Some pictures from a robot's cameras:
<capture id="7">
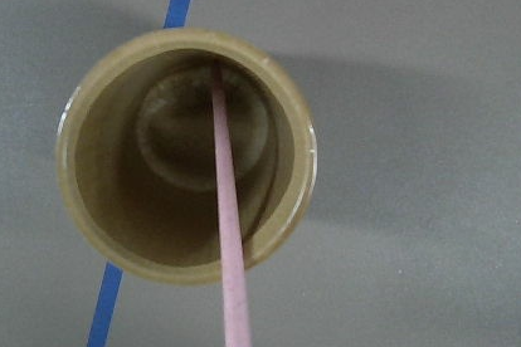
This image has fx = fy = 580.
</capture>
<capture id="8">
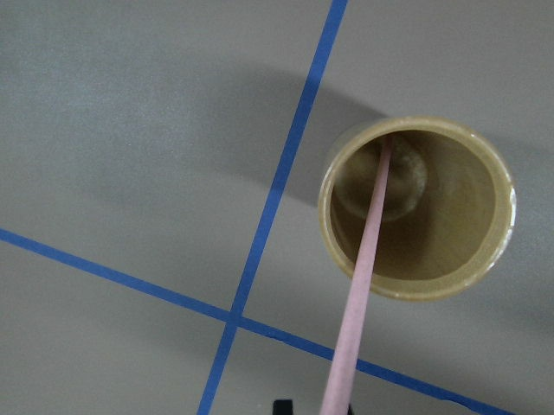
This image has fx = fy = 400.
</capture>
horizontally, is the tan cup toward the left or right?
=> right
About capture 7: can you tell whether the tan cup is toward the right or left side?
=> left
